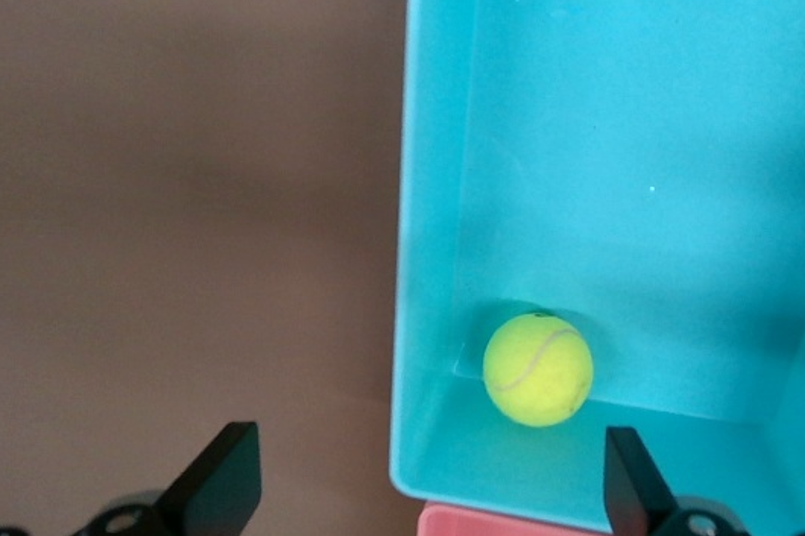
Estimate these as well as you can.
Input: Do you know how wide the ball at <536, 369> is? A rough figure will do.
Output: 6 centimeters
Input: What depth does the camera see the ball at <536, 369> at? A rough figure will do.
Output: 33 centimeters
